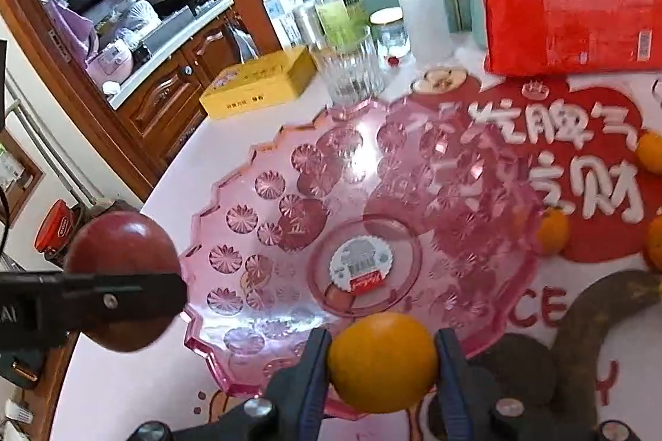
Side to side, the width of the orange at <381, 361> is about 0.033 m.
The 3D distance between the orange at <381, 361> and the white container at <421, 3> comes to 0.475 m.
